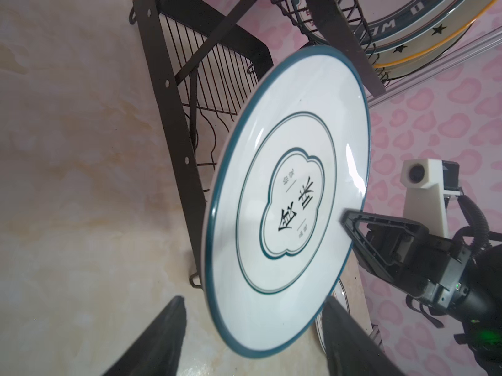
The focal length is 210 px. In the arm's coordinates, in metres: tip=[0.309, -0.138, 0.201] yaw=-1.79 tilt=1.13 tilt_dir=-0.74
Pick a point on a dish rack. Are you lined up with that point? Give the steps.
Dish rack: at (194, 77)
Where the gripper would land if lowered straight down: (225, 308)
Offset right in the picture ≈ 0.002 m
Offset up in the picture ≈ 0.218 m
Picture right, in the arm's axes = (cos(yaw), sin(yaw)) = (cos(-1.79), sin(-1.79)) = (-0.217, -0.976)
Picture up, in the arm's axes = (-sin(yaw), cos(yaw)) = (0.976, -0.217)
Move = offset right × picture right + offset up × picture up = 0.002 × (-0.217, -0.976) + 0.218 × (0.976, -0.217) = (0.212, -0.049) m
Target = tip + move = (0.309, -0.138) + (0.212, -0.049) = (0.521, -0.187) m
Length of the move = √(0.212² + (-0.049)²) = 0.218 m
Lined up (within 0.02 m)? 0.218 ≥ 0.02, so no
